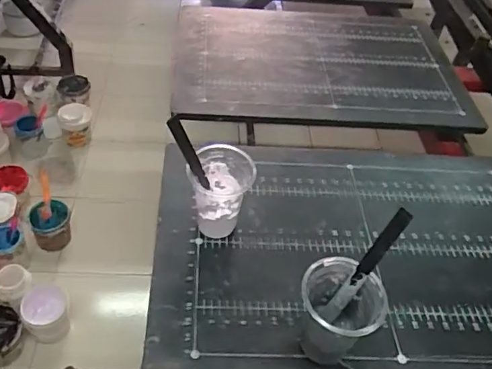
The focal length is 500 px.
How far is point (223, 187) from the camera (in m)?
0.658
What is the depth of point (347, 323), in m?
0.529
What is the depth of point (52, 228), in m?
1.547
